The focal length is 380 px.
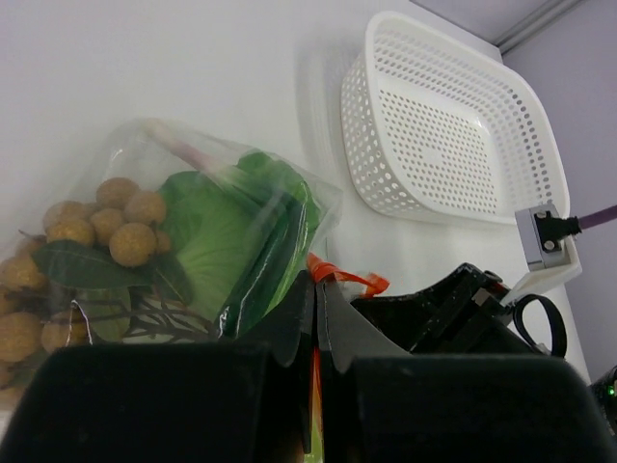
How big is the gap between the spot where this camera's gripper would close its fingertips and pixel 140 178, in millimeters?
214

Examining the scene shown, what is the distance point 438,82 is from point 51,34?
45.1 cm

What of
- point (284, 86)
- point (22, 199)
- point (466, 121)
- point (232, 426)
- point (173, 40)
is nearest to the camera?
point (232, 426)

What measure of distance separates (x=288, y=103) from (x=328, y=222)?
140mm

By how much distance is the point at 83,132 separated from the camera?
0.289m

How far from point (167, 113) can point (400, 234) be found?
278 mm

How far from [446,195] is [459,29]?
15.54 inches

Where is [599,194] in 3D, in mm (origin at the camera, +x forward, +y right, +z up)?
(625, 480, 63)

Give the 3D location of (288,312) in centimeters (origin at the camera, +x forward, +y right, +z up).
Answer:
(9.9, -0.7, -2.1)

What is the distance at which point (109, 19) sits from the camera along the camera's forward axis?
1.068 ft

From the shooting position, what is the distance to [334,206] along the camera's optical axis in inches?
15.36

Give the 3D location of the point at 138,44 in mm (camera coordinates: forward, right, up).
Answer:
(333, -157, 168)

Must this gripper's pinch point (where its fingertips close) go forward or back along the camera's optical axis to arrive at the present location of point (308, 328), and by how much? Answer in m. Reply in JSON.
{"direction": "back", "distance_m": 0.060}

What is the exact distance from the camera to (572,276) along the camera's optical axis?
213 mm

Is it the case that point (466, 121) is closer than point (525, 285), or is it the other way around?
point (525, 285)

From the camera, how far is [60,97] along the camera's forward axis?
28.7 centimetres

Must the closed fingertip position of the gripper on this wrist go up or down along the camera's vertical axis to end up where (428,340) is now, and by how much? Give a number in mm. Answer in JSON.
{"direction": "down", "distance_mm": 50}

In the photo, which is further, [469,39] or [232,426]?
[469,39]

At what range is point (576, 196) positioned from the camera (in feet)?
2.139

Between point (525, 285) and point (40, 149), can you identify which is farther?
point (40, 149)

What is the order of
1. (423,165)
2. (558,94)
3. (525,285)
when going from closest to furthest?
(525,285) → (423,165) → (558,94)

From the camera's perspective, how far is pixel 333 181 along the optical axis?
0.410 m

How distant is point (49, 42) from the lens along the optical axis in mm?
294

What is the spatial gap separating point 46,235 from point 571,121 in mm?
790

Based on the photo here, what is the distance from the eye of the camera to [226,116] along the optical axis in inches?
14.22

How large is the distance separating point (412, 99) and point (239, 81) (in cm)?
26.0

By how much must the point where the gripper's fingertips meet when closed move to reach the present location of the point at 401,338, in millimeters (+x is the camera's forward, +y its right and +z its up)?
(109, 60, -53)
